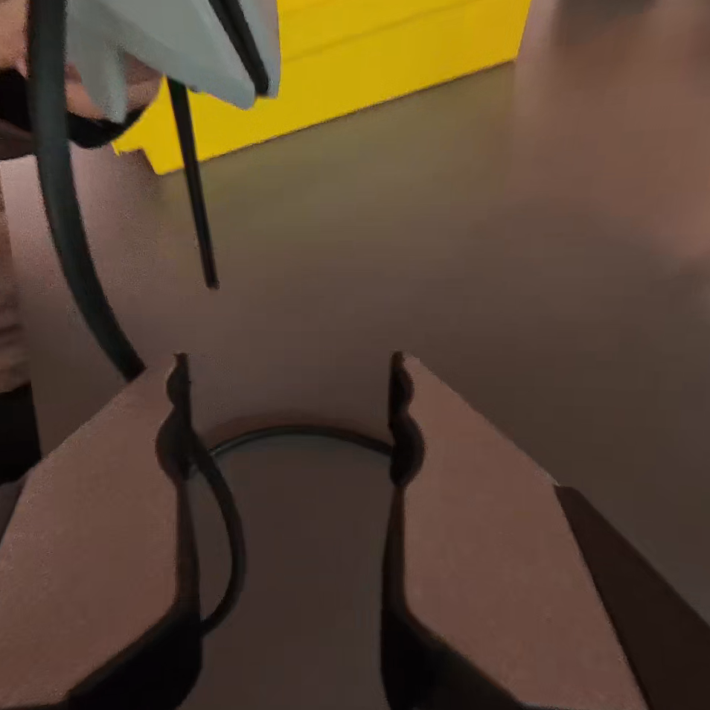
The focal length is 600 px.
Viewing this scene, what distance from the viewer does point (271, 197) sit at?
39.4cm

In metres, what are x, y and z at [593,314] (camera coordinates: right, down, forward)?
(0.115, -0.017, 0.314)

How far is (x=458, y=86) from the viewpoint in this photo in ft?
1.462

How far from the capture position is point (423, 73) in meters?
0.435

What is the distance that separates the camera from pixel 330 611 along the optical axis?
232mm

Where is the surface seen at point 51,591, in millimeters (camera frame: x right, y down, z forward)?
(-38, 30, 68)

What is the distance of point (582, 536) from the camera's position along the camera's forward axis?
8.5 centimetres

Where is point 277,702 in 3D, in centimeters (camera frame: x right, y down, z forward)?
(-3.0, 13.2, 21.2)

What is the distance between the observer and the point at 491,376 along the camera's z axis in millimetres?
296

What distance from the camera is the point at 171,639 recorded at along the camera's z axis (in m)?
0.065

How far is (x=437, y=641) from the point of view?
0.221ft

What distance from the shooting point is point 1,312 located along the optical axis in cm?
142.4
